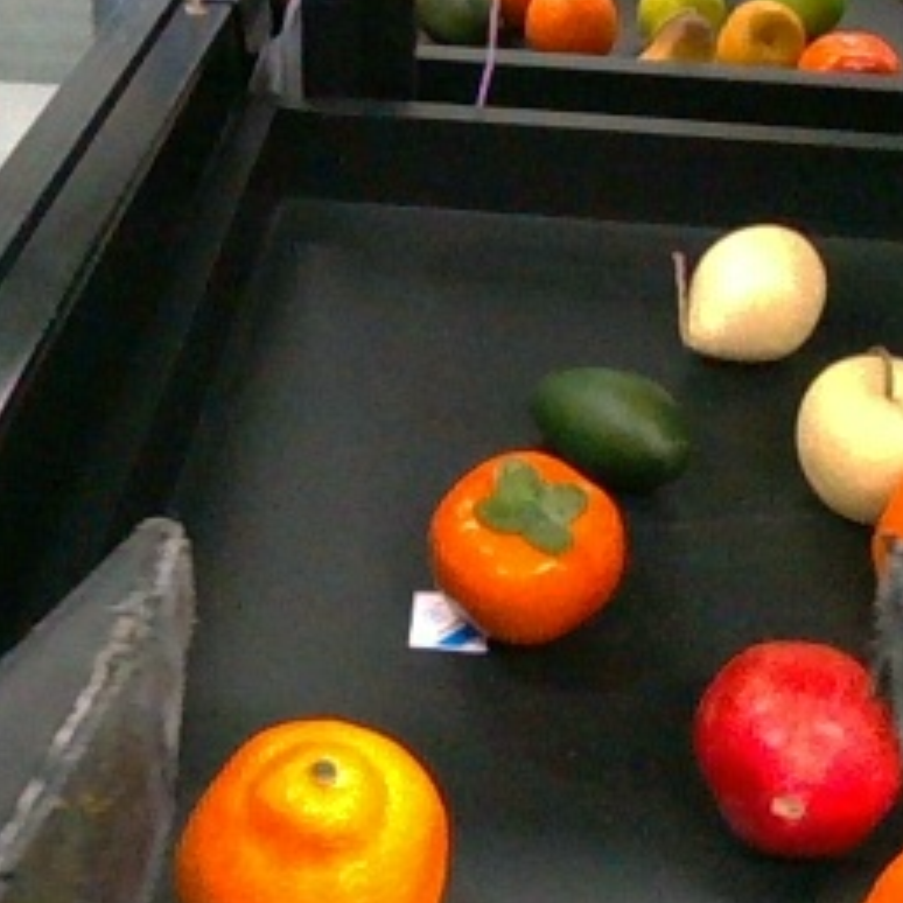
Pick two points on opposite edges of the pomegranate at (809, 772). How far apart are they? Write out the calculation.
Actual size ≈ 8.0 cm
Opposite edges: (747, 647), (848, 850)
Size in pixels = sqrt((848 - 747)^2 + (850 - 647)^2) = 227 px
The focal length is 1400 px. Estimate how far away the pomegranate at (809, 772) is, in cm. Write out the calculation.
Depth = focal length * actual size / size in pixels = 1400 * 8.0 / 227 = 49.3 cm
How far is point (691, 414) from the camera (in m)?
0.775
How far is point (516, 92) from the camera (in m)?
1.019
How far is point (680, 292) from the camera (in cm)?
87.8
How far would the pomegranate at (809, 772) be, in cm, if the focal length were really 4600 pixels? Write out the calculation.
Depth = focal length * actual size / size in pixels = 4600 * 8.0 / 227 = 162.1 cm
